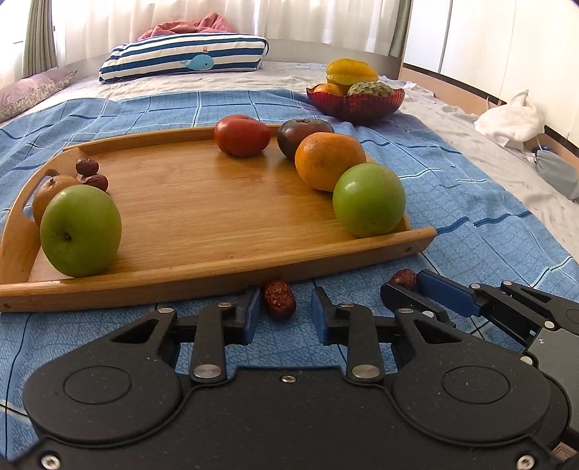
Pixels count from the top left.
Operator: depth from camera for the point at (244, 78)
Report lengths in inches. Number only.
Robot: 31.6
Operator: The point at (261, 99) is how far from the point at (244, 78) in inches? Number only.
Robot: 14.7
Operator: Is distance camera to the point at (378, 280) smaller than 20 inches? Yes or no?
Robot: yes
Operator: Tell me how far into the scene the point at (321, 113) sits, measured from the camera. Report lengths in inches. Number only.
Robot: 20.2
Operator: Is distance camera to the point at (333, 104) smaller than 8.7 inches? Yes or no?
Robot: no
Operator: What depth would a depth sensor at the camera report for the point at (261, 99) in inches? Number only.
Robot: 20.7
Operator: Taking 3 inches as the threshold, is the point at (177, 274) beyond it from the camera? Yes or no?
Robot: yes
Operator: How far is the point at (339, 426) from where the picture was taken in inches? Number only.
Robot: 1.7
